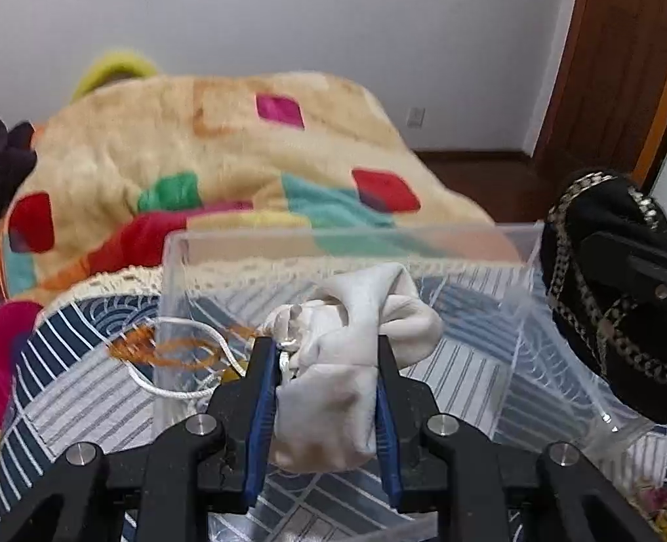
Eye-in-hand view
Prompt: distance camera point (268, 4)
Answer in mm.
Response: 1175 mm

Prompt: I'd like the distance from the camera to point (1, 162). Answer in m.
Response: 0.437 m

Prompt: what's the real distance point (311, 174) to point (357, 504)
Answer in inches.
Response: 17.6 in

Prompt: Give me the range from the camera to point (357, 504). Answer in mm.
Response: 171 mm

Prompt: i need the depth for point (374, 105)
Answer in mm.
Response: 791 mm

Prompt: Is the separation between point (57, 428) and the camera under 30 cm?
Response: yes

